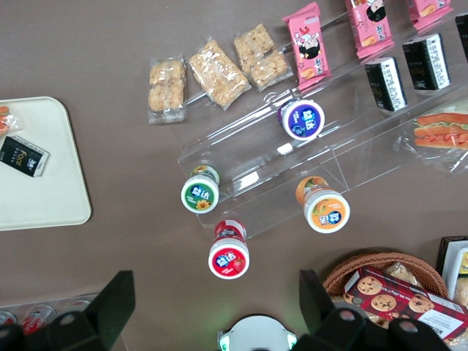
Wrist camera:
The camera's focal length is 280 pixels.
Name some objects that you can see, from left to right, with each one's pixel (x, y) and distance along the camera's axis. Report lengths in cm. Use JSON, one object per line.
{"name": "packaged sandwich", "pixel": [9, 121], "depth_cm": 54.1}
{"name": "clear acrylic display stand", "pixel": [20, 312], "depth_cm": 64.6}
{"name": "white tray", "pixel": [58, 197], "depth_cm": 58.9}
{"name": "packaged sandwich", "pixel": [167, 77], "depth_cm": 49.6}
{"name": "white-lidded plastic bottle", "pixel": [199, 194], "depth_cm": 41.1}
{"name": "packaged sandwich", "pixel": [217, 74], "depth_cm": 49.0}
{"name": "packaged sandwich", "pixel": [259, 58], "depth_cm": 47.8}
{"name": "clear acrylic display stand", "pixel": [260, 169], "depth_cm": 57.5}
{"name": "pink snack package", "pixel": [303, 25], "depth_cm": 44.0}
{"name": "white-lidded plastic bottle", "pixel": [326, 210], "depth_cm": 35.2}
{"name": "brown wicker basket", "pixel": [334, 284], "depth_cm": 60.3}
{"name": "pink snack package", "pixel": [368, 18], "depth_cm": 43.8}
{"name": "red cookie box", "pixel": [376, 292], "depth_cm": 55.8}
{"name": "packaged sandwich", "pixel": [439, 137], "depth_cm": 37.5}

